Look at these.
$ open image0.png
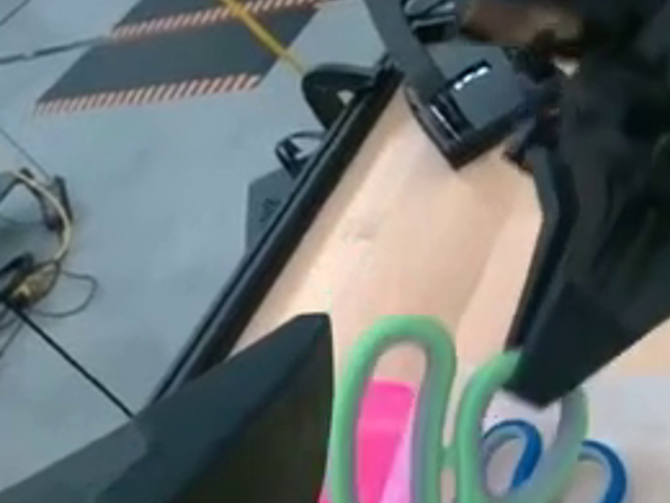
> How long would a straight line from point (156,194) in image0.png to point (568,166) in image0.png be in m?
2.5
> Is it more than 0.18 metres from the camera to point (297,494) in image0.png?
Nope
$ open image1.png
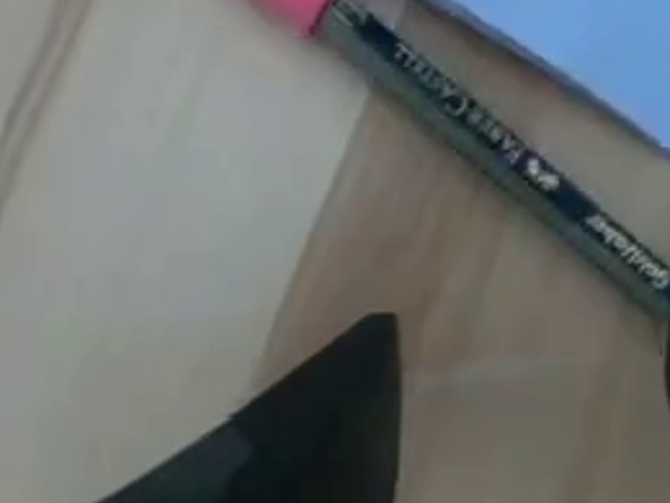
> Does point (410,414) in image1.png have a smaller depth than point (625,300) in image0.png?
Yep
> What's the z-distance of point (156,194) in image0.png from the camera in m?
2.7
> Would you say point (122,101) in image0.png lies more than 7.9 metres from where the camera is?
Nope
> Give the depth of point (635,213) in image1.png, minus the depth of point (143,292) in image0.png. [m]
-2.2
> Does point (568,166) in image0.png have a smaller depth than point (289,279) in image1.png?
Nope
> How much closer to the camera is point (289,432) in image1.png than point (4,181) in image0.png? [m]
2.9
